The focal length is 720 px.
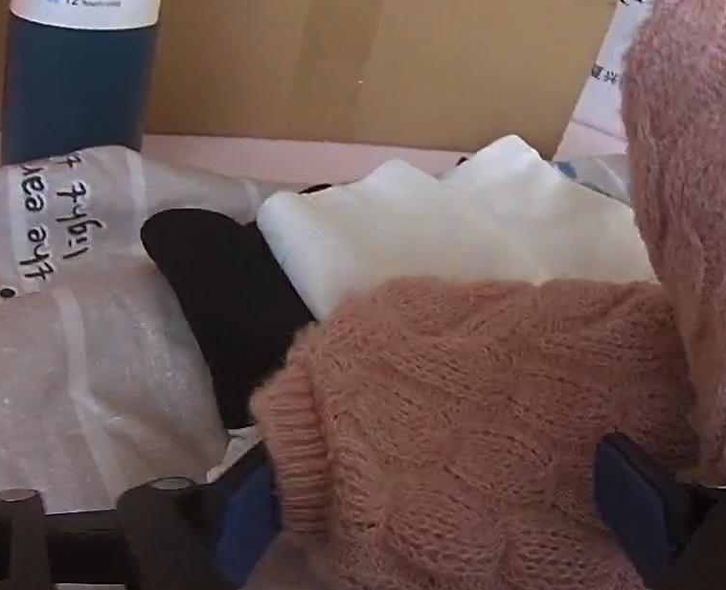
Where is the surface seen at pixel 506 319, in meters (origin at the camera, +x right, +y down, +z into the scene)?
(0.029, 0.005, 0.145)

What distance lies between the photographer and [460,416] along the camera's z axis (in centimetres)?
13.5

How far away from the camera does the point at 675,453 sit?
0.412ft

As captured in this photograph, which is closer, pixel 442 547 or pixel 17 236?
pixel 442 547

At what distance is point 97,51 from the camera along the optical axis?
254 millimetres

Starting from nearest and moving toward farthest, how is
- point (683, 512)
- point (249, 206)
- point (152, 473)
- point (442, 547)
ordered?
point (683, 512)
point (442, 547)
point (152, 473)
point (249, 206)

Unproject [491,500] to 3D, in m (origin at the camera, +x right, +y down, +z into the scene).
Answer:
(0.023, 0.038, 0.128)

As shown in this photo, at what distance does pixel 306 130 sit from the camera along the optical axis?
414 mm

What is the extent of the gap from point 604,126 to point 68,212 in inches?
20.05

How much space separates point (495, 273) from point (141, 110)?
0.165 meters

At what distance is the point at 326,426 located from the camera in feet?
0.436

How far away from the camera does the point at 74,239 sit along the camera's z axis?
24.4cm

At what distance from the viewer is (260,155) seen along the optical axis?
1.260 feet

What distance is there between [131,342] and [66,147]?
5.00 inches

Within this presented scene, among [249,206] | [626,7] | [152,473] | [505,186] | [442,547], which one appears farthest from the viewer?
[626,7]

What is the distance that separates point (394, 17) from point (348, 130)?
0.245 feet

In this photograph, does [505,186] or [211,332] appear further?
[505,186]

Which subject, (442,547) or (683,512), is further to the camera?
(442,547)

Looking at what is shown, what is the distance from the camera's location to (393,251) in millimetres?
223

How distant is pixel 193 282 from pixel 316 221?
40 millimetres

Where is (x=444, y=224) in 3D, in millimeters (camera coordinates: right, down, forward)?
(28, -24, 245)

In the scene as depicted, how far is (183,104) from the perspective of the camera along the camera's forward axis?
368mm
